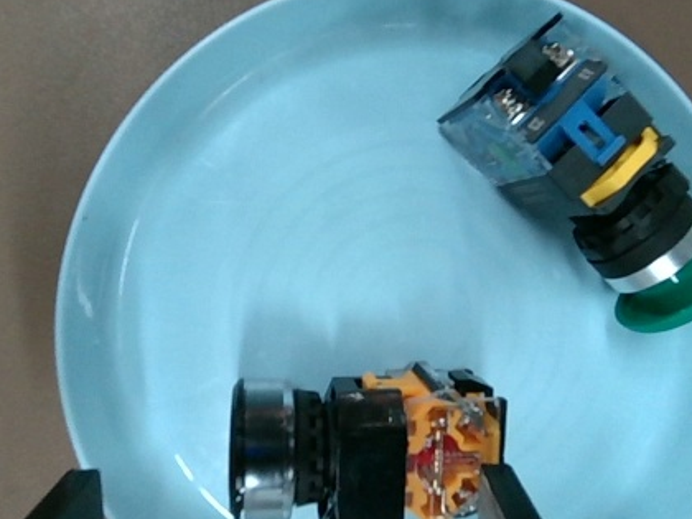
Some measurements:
How much distance separates the camera from the light blue plate located at column 213, row 247?
0.174 m from the camera.
Estimate the camera's range to the orange switch located at column 364, row 453.
The camera is 0.151 m from the orange switch located at column 364, row 453.
Find the green-capped switch. Give the pixel, then the depth in metres.
column 592, row 173, 0.151 m
